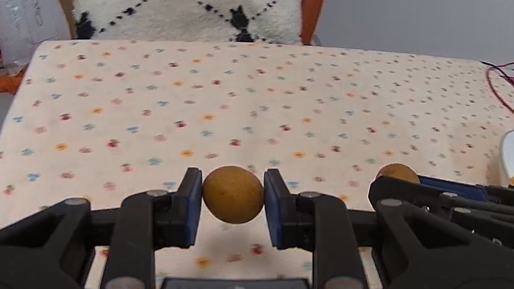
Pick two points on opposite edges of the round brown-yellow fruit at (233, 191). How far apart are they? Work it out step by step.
Actual span ≈ 2.2 cm
Opposite edges: (233, 166), (233, 224)
Apparent span = 224 - 166 = 58 px
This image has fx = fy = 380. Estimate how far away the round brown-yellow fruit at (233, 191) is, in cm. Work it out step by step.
Depth = focal length × actual span / apparent span = 380 × 2.2 / 58 = 14.4 cm
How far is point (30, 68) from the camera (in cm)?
30.0
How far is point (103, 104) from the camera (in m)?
0.286
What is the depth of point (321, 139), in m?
0.310
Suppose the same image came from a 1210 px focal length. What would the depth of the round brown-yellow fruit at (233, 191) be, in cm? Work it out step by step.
Depth = focal length × actual span / apparent span = 1210 × 2.2 / 58 = 45.9 cm
